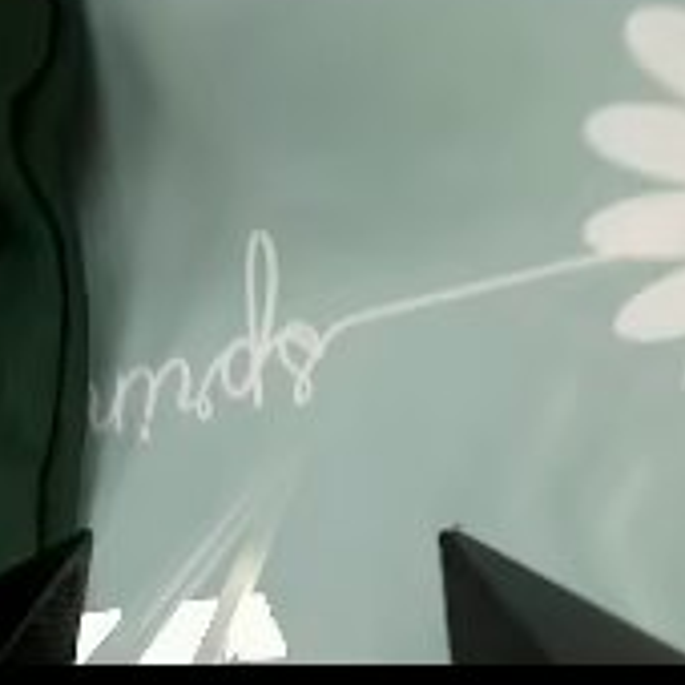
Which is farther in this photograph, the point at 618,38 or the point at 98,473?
the point at 98,473

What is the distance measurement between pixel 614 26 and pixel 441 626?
162 millimetres

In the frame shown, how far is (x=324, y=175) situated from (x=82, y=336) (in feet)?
0.286

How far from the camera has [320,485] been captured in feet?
0.846

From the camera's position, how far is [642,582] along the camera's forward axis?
24.3 cm

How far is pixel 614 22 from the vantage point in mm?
201

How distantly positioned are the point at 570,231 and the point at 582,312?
2.0cm

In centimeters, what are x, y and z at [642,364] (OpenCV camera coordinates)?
(7.0, 0.5, 22.4)

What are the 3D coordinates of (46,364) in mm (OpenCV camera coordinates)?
(-86, 6, 263)

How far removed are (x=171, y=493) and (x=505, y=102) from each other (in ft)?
0.476

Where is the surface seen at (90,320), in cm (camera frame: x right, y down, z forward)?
(-7.2, -0.6, 25.9)

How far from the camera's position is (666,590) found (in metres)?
0.242

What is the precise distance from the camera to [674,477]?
23.1 centimetres

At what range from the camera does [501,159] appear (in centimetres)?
21.5

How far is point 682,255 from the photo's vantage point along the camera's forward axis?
0.214 meters

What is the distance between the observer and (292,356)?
0.246 meters

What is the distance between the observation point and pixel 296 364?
24.6cm

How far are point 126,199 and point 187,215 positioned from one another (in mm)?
18

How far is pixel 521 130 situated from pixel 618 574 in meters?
0.116
